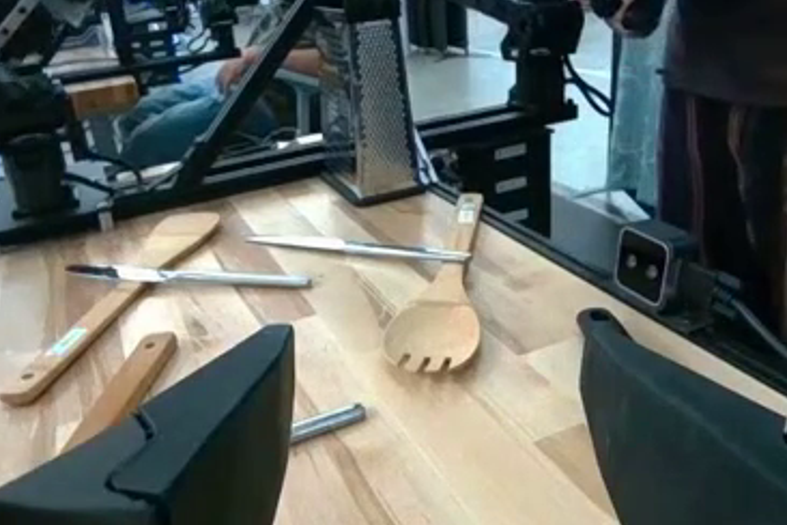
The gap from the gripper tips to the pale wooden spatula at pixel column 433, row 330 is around 35 cm.
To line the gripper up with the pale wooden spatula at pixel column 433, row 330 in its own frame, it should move 2 cm right and 15 cm down.
